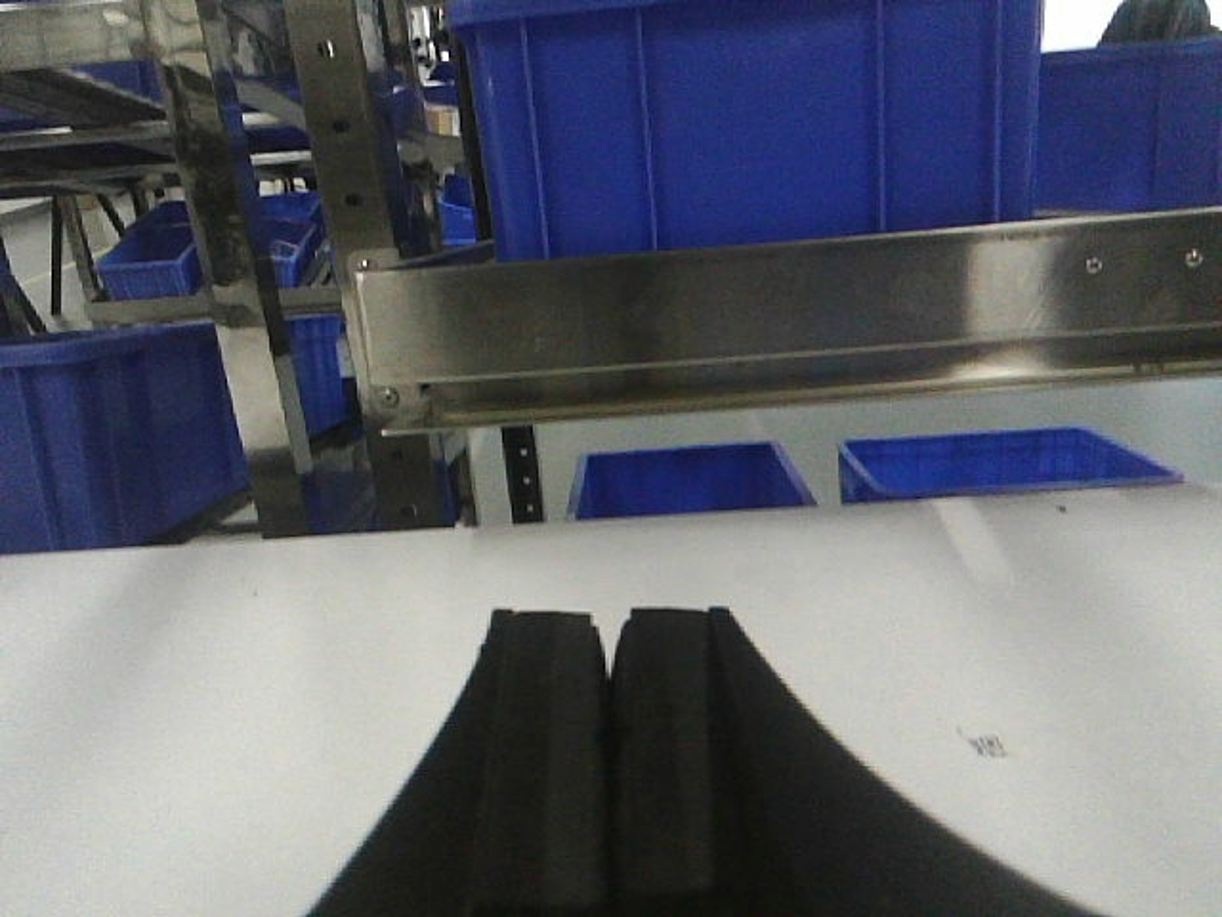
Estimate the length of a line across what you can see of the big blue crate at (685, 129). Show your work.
Actual span: about 32.3 cm
Opposite edges: (482, 129), (1033, 129)
Apparent span = 1033 - 482 = 551 px
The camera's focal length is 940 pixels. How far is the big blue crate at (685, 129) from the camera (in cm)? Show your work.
Distance = focal length * actual span / apparent span = 940 * 32.3 / 551 = 55.1 cm
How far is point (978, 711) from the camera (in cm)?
44.1
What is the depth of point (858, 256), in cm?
55.8
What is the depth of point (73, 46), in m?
0.619
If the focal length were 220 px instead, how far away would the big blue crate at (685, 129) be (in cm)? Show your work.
Distance = focal length * actual span / apparent span = 220 * 32.3 / 551 = 12.9 cm
